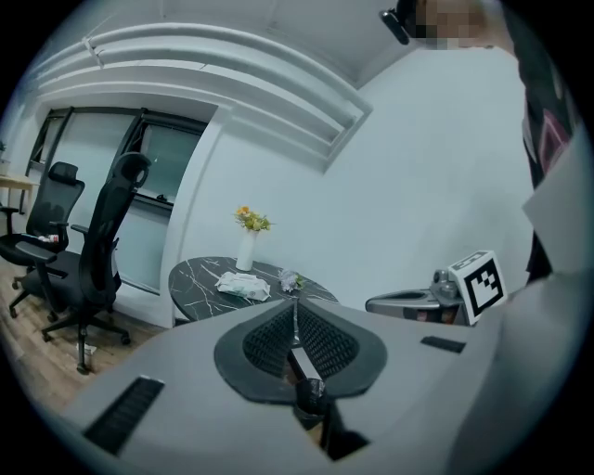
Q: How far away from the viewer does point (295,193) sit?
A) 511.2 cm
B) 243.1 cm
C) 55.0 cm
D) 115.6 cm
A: D)
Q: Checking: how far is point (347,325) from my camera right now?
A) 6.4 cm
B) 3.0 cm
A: A)
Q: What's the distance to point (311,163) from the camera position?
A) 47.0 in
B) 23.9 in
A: A)
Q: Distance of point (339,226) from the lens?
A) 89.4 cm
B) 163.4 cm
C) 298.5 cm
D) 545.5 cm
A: A)
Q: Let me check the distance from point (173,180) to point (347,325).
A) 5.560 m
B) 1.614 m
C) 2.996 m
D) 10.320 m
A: B)
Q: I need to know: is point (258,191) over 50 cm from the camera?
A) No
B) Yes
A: B)
